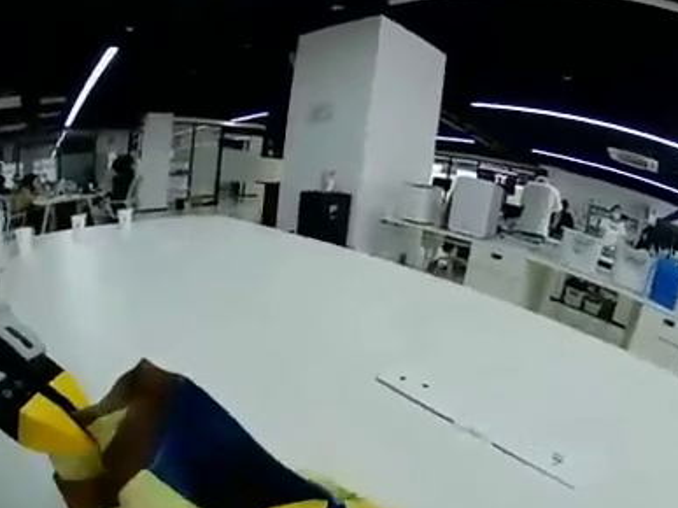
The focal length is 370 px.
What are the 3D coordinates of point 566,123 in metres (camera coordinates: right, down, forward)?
(3.455, -2.206, 4.705)

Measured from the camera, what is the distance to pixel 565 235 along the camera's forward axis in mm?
1912

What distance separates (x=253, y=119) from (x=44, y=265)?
6.058m

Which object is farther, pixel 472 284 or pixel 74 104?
pixel 74 104

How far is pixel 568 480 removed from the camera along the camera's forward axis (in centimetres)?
28.1

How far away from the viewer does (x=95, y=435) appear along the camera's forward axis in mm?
141

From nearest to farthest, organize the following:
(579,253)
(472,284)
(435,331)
1. (435,331)
2. (579,253)
3. (472,284)

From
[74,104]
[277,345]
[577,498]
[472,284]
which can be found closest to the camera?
[577,498]

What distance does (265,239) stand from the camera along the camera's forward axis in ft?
4.447

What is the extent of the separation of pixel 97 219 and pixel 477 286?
466.7 centimetres

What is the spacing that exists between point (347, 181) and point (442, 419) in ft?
8.639

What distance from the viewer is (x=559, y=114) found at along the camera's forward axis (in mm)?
3896

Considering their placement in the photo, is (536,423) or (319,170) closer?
(536,423)

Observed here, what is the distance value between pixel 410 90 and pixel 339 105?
658mm

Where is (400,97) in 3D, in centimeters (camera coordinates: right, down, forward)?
(51.6, -136.2, 293.8)

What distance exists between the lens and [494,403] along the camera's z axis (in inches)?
16.74

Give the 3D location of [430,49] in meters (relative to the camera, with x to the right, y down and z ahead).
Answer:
(0.853, -1.997, 3.084)

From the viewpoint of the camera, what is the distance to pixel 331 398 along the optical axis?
407 millimetres

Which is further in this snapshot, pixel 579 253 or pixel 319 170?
pixel 319 170

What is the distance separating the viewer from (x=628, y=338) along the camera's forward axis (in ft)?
5.736

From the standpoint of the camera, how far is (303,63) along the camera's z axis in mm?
3183

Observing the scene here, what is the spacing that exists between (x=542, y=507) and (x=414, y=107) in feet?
10.725

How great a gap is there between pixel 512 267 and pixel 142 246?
1980mm
